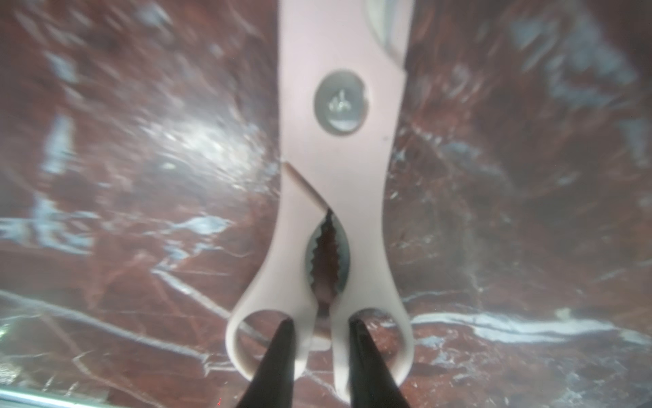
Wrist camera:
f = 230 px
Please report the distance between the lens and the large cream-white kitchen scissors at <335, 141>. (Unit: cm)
6.3 cm
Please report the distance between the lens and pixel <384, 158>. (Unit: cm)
6.4 cm
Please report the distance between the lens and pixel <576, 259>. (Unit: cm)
8.4 cm
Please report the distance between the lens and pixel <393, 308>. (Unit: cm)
8.6 cm
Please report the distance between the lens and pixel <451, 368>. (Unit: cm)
12.2 cm
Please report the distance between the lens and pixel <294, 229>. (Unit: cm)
7.3 cm
